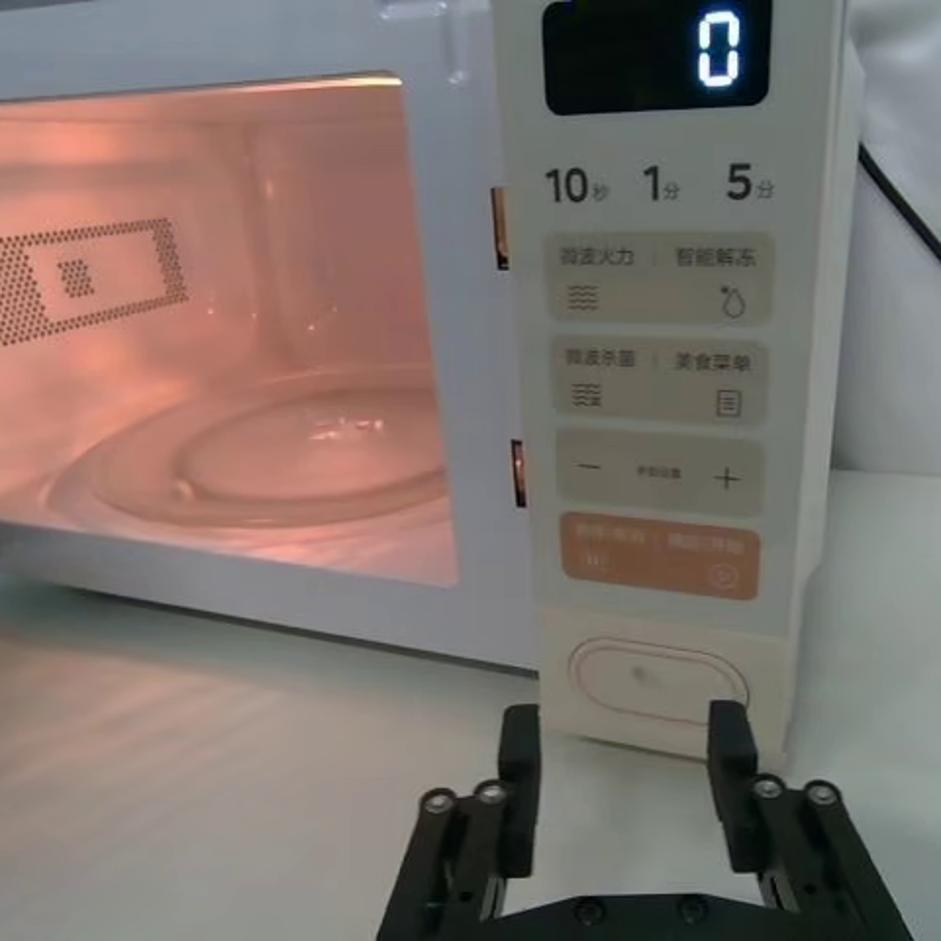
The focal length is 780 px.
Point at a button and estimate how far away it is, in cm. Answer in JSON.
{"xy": [630, 677], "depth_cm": 25.1}
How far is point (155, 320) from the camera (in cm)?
48.6
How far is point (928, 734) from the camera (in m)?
0.286
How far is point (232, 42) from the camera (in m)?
0.208
